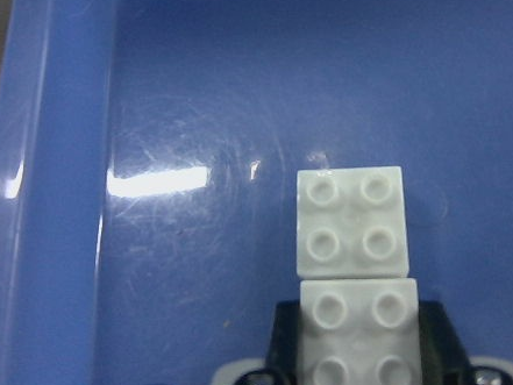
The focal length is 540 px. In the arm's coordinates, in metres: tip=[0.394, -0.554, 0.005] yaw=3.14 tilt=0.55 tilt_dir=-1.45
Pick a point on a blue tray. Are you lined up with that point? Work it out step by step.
Blue tray: at (229, 27)
Spot straight below the gripper: (359, 339)
Offset right in the image ≈ -0.046 m
Offset up in the image ≈ 0.119 m
Image right, in the arm's axes = (cos(yaw), sin(yaw)) = (cos(3.14), sin(3.14)) = (-1.000, 0.002)
Image up, in the arm's axes = (-sin(yaw), cos(yaw)) = (-0.002, -1.000)
Move = offset right * image right + offset up * image up = -0.046 * (-1.000, 0.002) + 0.119 * (-0.002, -1.000) = (0.046, -0.119) m
New position = tip + move = (0.394, -0.554) + (0.046, -0.119) = (0.440, -0.673) m
Length of the move = sqrt(0.046^2 + (-0.119)^2) = 0.128 m
Lined up (within 0.02 m)? 0.128 >= 0.02, so no
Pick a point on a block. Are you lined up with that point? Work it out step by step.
Block: at (351, 230)
Spot straight below the gripper: (359, 339)
Offset right in the image ≈ 0.000 m
Offset up in the image ≈ 0.028 m
Image right, in the arm's axes = (cos(yaw), sin(yaw)) = (cos(3.14), sin(3.14)) = (-1.000, 0.002)
Image up, in the arm's axes = (-sin(yaw), cos(yaw)) = (-0.002, -1.000)
Move = offset right * image right + offset up * image up = 0.000 * (-1.000, 0.002) + 0.028 * (-0.002, -1.000) = (0.000, -0.028) m
New position = tip + move = (0.394, -0.554) + (0.000, -0.028) = (0.394, -0.582) m
Length of the move = sqrt(0.000^2 + (-0.028)^2) = 0.028 m
Lined up (within 0.02 m)? 0.028 >= 0.02, so no
